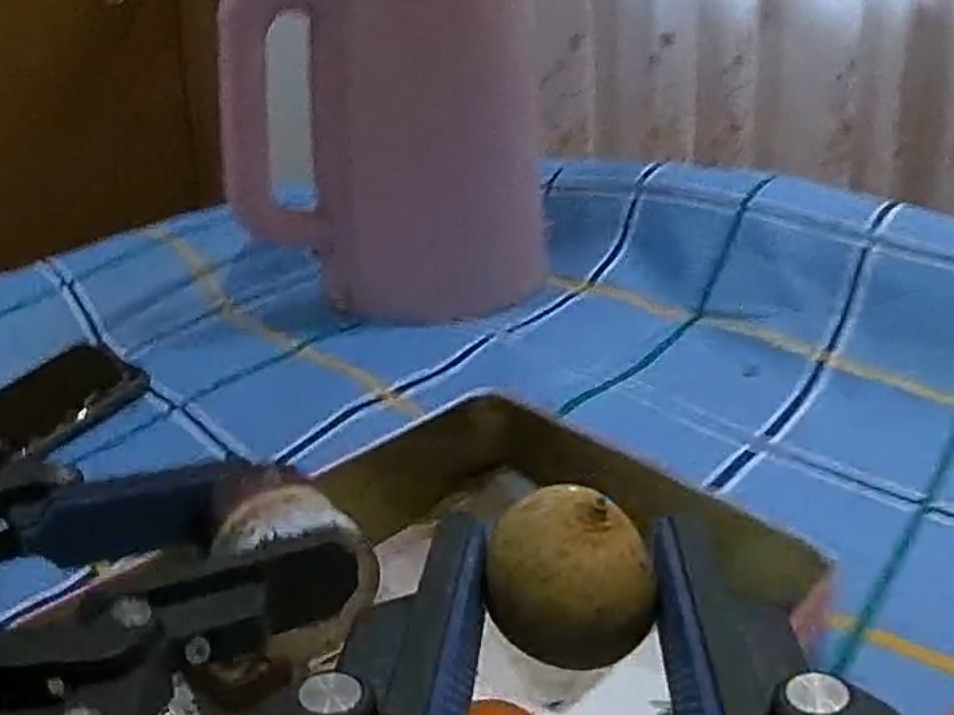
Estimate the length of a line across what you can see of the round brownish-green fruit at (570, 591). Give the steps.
Real size ≈ 2.6 cm
Endpoints: (570, 486), (570, 669)
Size in pixels = 669 − 486 = 183 px
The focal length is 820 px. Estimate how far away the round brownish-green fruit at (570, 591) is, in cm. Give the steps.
Distance from the camera = focal length × real size / size in pixels = 820 × 2.6 / 183 = 11.7 cm
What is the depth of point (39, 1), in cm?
84.5
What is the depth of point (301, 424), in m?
0.356
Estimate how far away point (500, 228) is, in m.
0.459
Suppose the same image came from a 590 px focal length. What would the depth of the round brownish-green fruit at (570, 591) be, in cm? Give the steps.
Distance from the camera = focal length × real size / size in pixels = 590 × 2.6 / 183 = 8.4 cm
